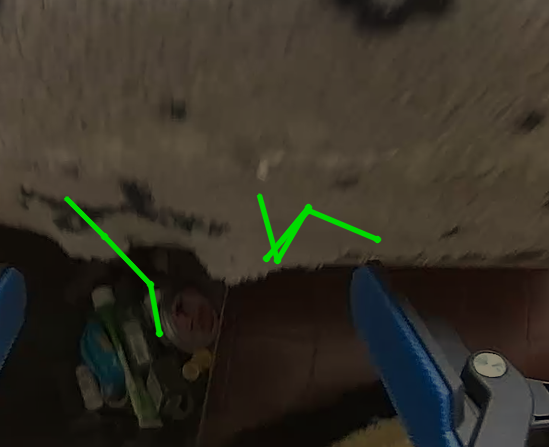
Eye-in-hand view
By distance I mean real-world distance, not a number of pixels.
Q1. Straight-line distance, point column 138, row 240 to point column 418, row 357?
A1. 18.2 cm.

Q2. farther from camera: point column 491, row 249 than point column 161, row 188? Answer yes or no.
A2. Yes.

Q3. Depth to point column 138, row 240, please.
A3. 24.1 cm.

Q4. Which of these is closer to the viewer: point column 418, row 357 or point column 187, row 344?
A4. Point column 418, row 357.

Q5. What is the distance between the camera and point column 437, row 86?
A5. 11.3 cm.

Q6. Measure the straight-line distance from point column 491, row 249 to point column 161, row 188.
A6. 15.3 cm.

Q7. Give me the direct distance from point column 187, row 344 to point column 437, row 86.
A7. 40.0 cm.

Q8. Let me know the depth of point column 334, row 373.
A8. 49.9 cm.

